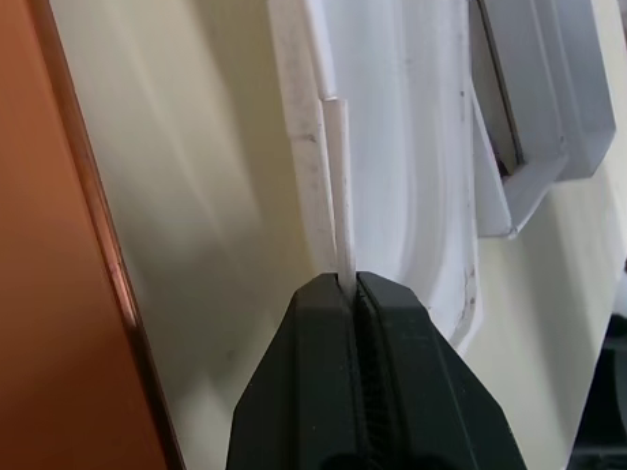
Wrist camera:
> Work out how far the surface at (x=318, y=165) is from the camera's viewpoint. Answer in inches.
4.0 inches
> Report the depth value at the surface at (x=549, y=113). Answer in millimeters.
252 millimeters
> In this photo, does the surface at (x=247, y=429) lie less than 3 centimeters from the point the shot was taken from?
No
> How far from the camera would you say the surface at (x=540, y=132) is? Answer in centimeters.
25.5 centimeters
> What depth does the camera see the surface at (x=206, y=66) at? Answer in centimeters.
10.1 centimeters
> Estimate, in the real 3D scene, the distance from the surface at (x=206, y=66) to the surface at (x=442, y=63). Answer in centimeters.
9.2 centimeters
